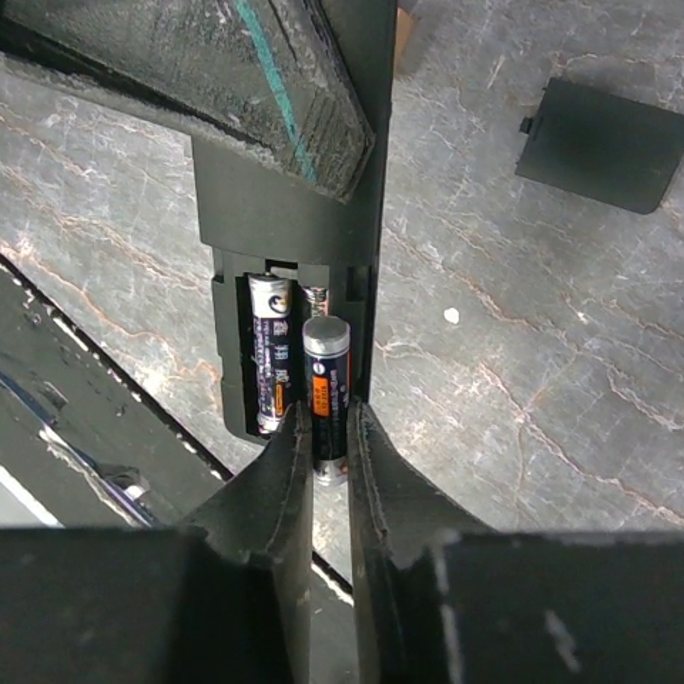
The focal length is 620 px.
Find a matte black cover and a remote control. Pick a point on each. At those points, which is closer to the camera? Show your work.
Matte black cover: at (603, 144), depth ≈ 23.7 cm
Remote control: at (285, 213), depth ≈ 12.1 cm
Compare the depths: 12.1 < 23.7
Answer: remote control
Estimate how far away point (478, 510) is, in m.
0.302
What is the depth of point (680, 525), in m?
0.273
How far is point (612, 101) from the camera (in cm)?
23.2
